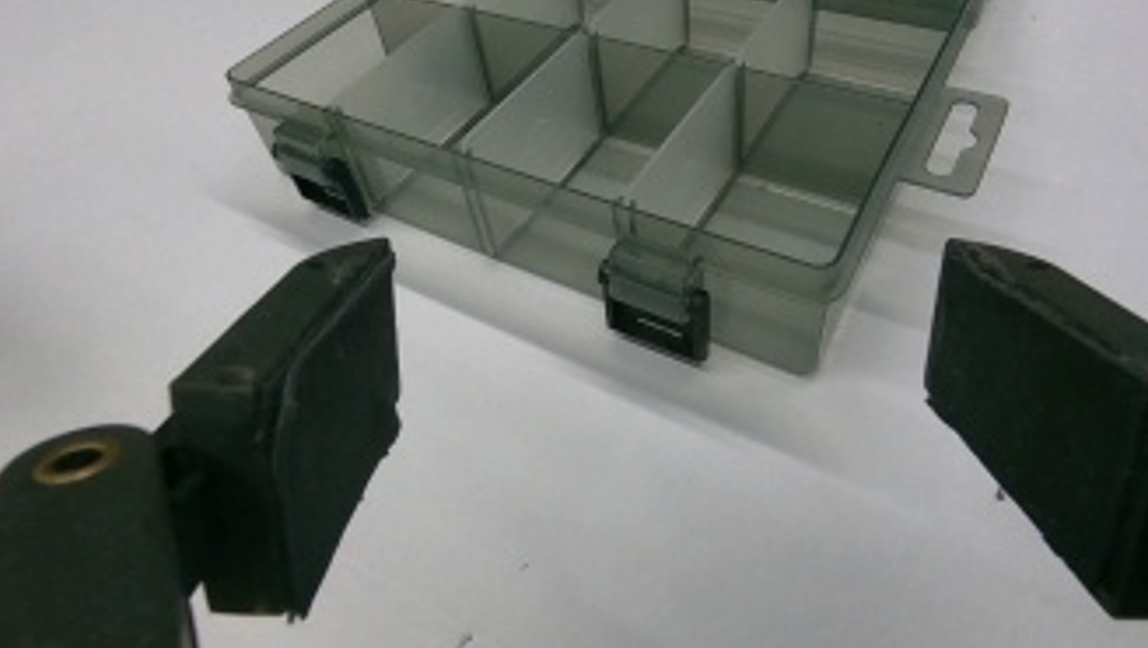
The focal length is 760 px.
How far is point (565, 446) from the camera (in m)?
0.180
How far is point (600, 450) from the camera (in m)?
0.178
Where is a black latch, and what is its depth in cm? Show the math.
Location: (656, 302)
Endpoints: (603, 285), (708, 312)
Size in the image = sqrt((708 - 603)**2 + (312 - 285)**2) = 108 px
Real size ~ 2.6 cm
Distance from the camera = focal length * real size / size in the image = 760 * 2.6 / 108 = 18.3 cm
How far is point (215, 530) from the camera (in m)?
0.066
